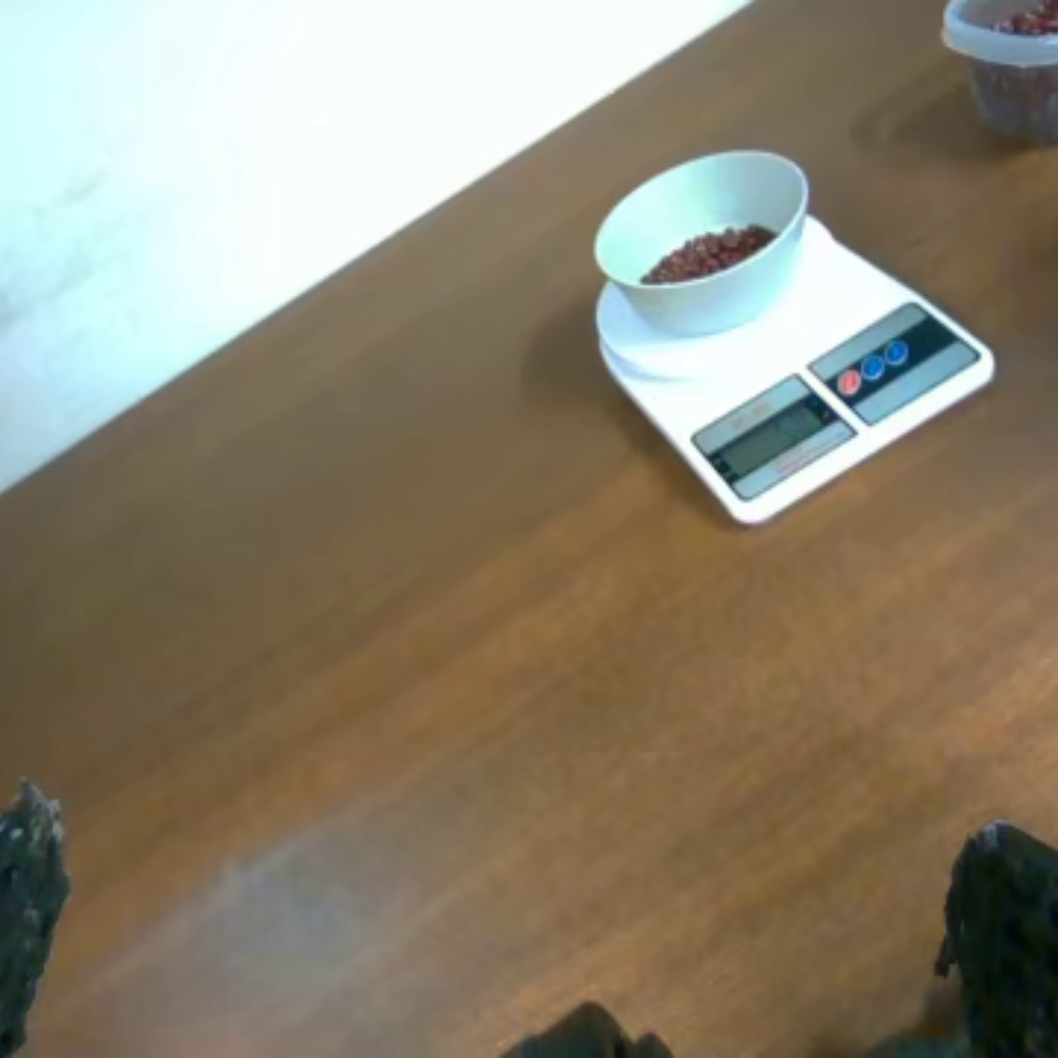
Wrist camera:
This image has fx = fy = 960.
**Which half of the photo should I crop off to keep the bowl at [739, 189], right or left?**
left

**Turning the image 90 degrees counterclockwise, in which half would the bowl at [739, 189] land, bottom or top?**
top

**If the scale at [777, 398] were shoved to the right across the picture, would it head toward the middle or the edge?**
the edge

